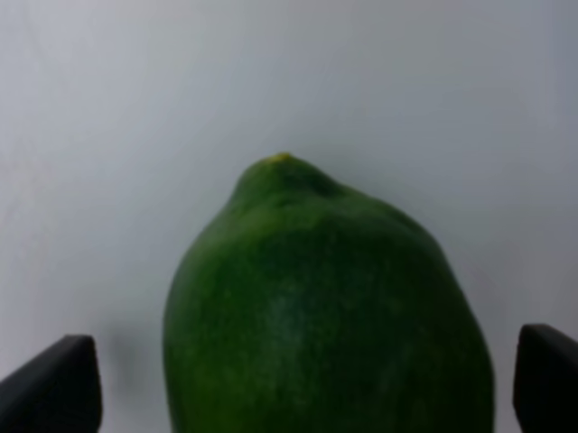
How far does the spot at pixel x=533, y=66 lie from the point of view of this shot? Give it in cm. 14.4 cm
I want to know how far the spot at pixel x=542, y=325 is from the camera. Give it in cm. 11.8 cm
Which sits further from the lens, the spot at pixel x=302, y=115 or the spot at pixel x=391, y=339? The spot at pixel x=302, y=115
